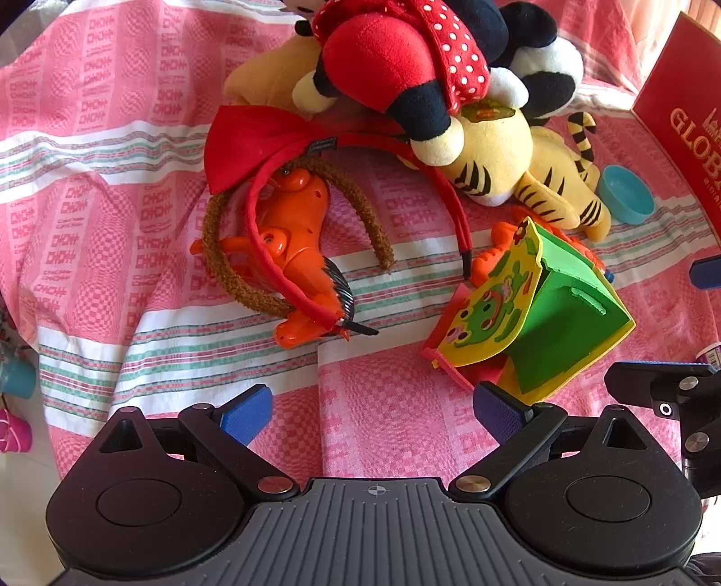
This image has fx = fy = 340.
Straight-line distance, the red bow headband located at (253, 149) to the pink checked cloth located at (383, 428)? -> 20.4 centimeters
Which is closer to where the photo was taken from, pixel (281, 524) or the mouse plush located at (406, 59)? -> pixel (281, 524)
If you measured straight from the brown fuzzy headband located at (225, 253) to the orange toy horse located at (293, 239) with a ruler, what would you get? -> 5.0 centimeters
